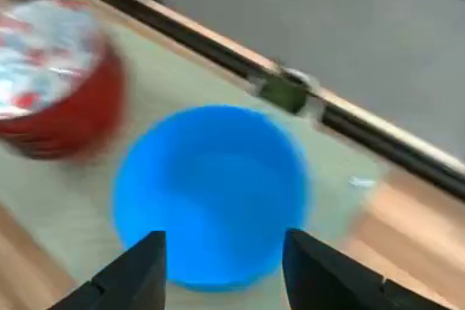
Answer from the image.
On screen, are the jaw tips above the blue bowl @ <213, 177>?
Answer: No.
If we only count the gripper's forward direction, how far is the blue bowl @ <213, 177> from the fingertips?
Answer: Looks like 0.158 m.
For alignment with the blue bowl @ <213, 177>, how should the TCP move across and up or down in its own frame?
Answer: It's 0.003 m to the right and 0.037 m down in the gripper's frame.
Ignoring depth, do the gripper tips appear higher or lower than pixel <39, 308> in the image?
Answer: In the image, the gripper tips appear higher than pixel <39, 308>.
